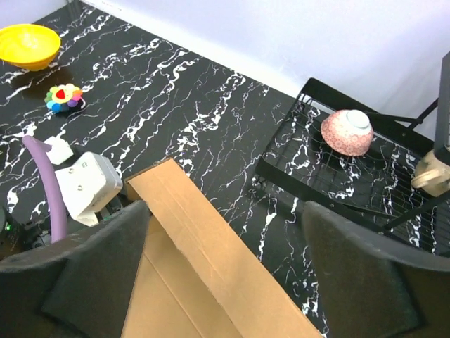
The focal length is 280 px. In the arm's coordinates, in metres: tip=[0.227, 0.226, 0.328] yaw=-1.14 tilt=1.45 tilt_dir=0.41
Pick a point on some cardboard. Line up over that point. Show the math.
Cardboard: pixel (193, 260)
Going straight down, the gripper lands at: (204, 269)
Gap right in the image ~ -0.011 m
Gap up in the image ~ 0.009 m
Image right, in the arm's axes = (cos(yaw), sin(yaw)) = (cos(-1.14), sin(-1.14)) = (0.418, -0.909)
Image up, in the arm's axes = (-sin(yaw), cos(yaw)) = (0.909, 0.418)
Move = gap right * image right + gap up * image up = -0.011 * (0.418, -0.909) + 0.009 * (0.909, 0.418) = (0.004, 0.014) m
New position = tip + move = (0.227, 0.226) + (0.004, 0.014) = (0.231, 0.240) m
Distance to move = sqrt(0.004**2 + 0.014**2) = 0.015 m
Lined up before moving (within 0.02 m)? 0.015 < 0.02, so yes
